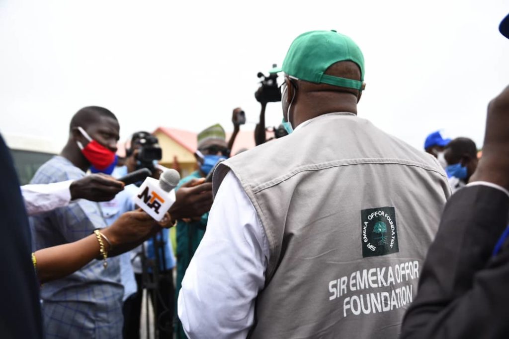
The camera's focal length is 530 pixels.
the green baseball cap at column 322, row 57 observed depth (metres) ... 1.10
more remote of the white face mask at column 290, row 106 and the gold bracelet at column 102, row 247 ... gold bracelet
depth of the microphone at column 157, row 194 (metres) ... 1.33
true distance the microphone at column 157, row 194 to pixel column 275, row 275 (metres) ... 0.46
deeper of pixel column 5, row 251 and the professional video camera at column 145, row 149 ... professional video camera at column 145, row 149
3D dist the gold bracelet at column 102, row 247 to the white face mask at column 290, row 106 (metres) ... 0.60
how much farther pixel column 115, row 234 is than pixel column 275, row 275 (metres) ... 0.37
